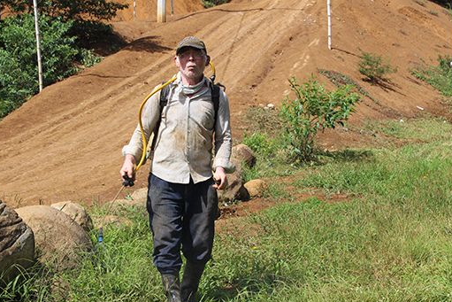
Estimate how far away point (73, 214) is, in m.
5.133
